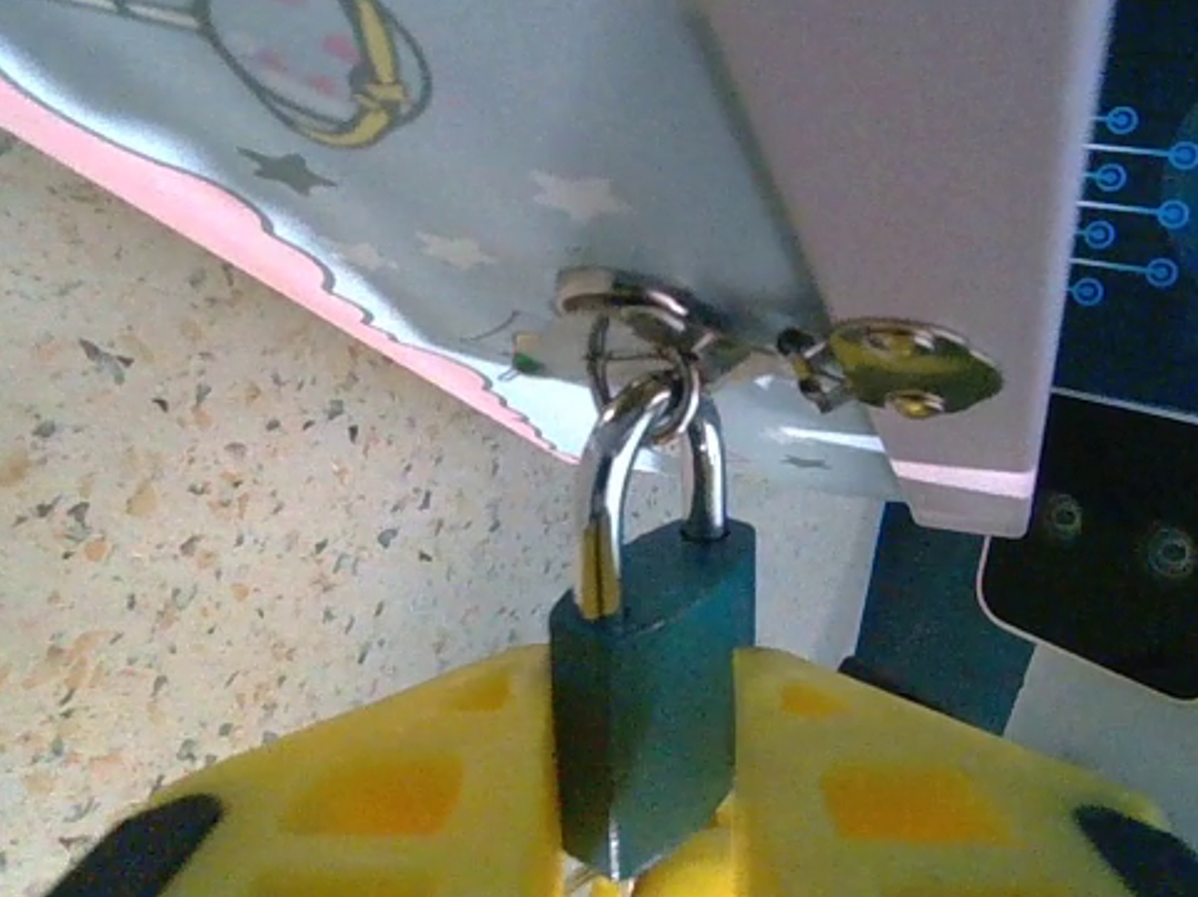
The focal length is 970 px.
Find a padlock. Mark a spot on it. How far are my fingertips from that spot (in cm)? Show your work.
Where the fingertips would meet: at (644, 699), depth ≈ 9.3 cm
Padlock: at (657, 617), depth ≈ 8.3 cm
Ahead = object depth − fingertip depth = 8.3 − 9.3 = -1.0 cm
Right of the fingertips ≈ 0.1 cm
Down from the fingertips ≈ -1.1 cm
Distance = √(ahead² + right² + down²) = √((-1.0)² + 0.1² + (-1.1)²) = 1.5 cm
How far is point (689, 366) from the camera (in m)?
0.093
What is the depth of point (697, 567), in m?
0.091
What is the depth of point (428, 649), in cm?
16.7
